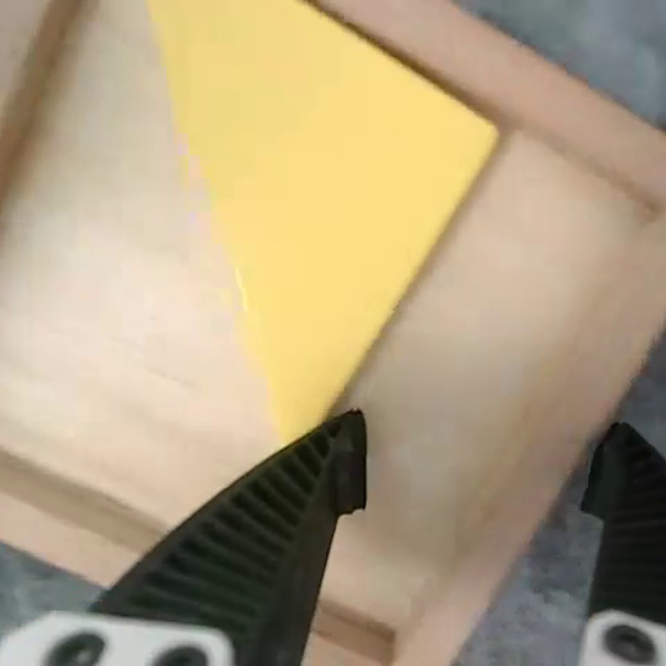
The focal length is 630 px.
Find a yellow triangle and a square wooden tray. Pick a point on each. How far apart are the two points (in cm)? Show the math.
Yellow triangle: pixel (337, 163), depth ≈ 11.3 cm
Square wooden tray: pixel (103, 391), depth ≈ 12.7 cm
Offset in the image plane ≈ 6.4 cm
Depth offset = 12.7 − 11.3 = 1.4 cm
Straight-line distance = √(offset in the image plane² + depth offset²) = √(6.4² + 1.4²) = 6.6 cm
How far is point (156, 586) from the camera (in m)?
0.083
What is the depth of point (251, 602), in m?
0.082
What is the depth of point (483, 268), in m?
0.119
